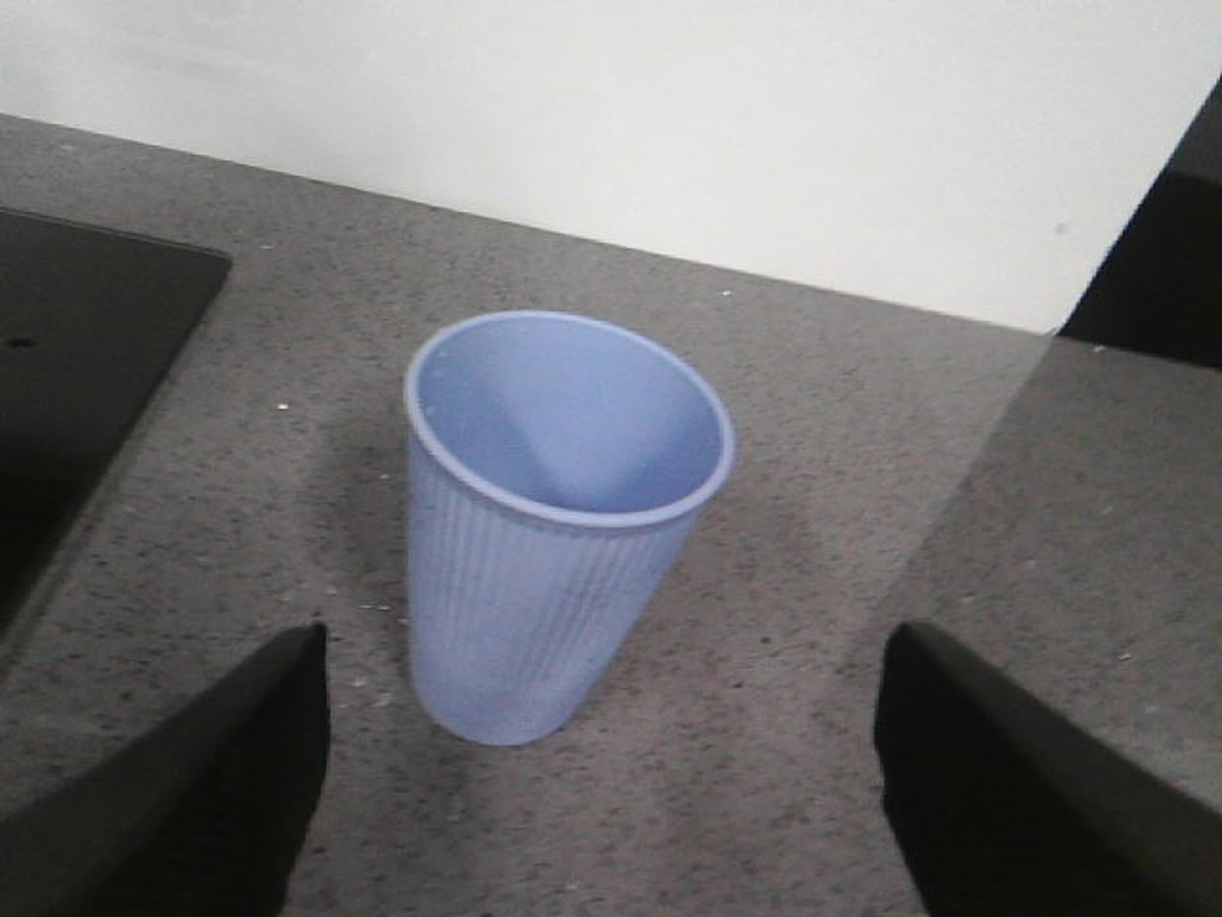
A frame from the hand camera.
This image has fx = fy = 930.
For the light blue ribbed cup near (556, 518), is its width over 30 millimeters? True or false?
True.

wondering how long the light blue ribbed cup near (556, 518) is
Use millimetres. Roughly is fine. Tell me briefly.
Somewhere around 114 millimeters.

